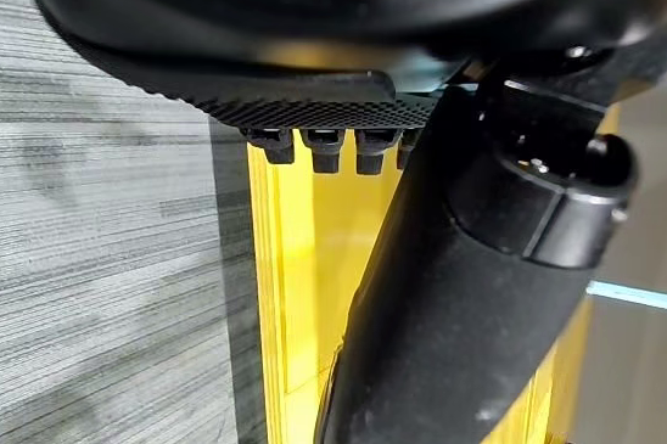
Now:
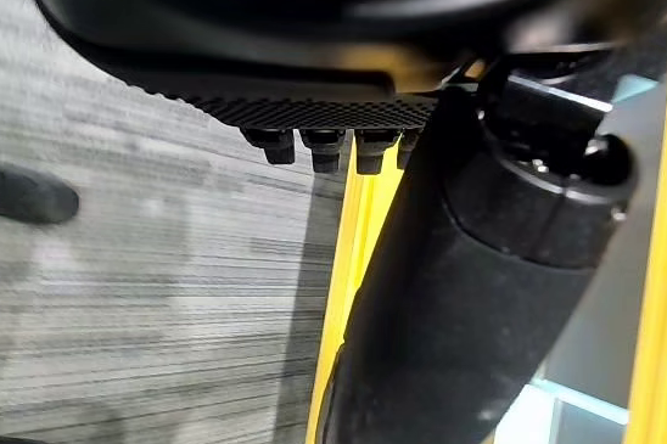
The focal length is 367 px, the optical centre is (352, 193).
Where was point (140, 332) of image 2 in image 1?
[71, 325]
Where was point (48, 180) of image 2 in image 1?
out of view
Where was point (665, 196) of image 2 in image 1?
hidden
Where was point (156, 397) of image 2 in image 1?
[109, 371]
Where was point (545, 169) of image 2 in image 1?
on the gripper
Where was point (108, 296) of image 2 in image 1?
[22, 303]
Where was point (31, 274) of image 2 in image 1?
out of view
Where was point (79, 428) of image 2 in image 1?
[42, 421]
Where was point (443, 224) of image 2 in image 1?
on the gripper
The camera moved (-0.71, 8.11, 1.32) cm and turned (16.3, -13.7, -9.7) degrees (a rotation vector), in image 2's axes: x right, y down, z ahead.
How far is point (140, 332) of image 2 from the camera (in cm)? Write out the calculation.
In image 1: (71, 325)
Lens distortion: small
Without the rotation = (71, 325) rotated by (-16.3, 13.7, 9.7) degrees = (141, 383)
Disparity in y = 383 - 332 = 51 px
Pixels from centre = 383 - 193 = 190 px
Depth = (focal length * move down - pixels from centre * move ahead) / disparity = (367 * 8.11 - 190 * 1.32) / 51 = (2976.37 - 250.8) / 51 = 2725.57 / 51 = 53.4 cm
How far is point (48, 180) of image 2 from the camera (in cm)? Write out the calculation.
In image 1: out of view, so can't triangulate
Depth ~ 47.4 cm
